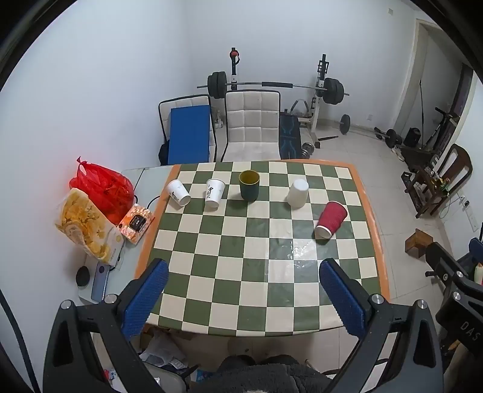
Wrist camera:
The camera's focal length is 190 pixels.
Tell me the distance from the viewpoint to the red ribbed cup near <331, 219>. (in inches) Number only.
21.7
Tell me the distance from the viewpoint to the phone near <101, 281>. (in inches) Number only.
19.5
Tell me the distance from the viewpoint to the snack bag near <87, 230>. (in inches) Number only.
16.6
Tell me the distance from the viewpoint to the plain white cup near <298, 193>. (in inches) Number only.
23.9
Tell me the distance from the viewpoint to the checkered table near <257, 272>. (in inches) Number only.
20.9
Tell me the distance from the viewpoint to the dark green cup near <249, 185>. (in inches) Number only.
23.6
